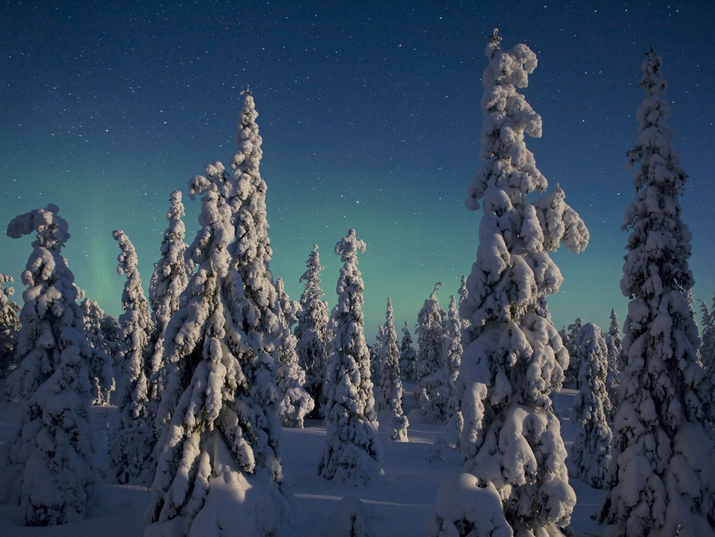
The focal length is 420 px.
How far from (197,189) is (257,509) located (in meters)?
10.0

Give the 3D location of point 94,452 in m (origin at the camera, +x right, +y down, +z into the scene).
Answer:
(-10.03, 7.01, 15.96)

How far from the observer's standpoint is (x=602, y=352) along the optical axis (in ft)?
96.4

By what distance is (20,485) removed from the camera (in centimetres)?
1479

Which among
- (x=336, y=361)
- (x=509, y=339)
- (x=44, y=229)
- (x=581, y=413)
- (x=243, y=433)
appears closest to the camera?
(x=509, y=339)

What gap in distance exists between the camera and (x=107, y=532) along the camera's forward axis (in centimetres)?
1454

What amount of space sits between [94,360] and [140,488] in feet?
28.7

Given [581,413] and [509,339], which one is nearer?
[509,339]

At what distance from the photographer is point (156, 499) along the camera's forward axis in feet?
38.7

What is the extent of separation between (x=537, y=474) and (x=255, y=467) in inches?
322

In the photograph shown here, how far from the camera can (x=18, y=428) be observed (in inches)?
594

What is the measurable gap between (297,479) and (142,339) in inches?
470

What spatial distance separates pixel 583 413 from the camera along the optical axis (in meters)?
29.2

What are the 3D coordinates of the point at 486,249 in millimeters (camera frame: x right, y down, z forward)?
(3013, -431, 9925)

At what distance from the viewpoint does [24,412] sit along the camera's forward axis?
49.0 feet

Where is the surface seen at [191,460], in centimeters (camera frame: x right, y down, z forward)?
(-462, 534, 1169)

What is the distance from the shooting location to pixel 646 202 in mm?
13833

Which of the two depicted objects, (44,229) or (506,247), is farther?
(44,229)

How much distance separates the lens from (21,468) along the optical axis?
48.7ft

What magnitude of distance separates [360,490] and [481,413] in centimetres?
1576

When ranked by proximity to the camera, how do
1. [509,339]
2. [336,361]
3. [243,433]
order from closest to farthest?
[509,339]
[243,433]
[336,361]

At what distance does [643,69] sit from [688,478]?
1302 centimetres

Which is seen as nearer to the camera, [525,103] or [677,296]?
[525,103]
